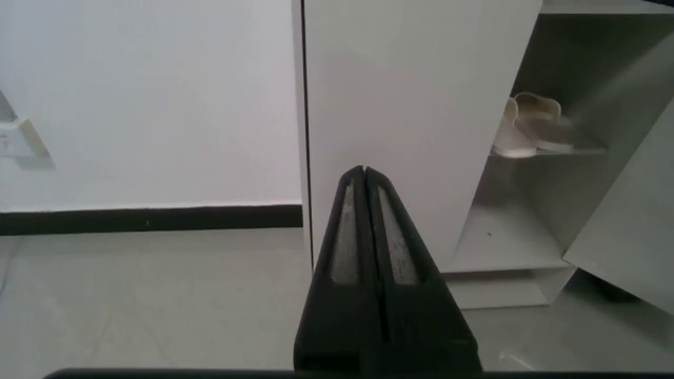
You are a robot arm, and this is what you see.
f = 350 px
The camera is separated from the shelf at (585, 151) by 23.6 inches.
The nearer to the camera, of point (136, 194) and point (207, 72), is point (207, 72).
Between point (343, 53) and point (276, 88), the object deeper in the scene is point (276, 88).
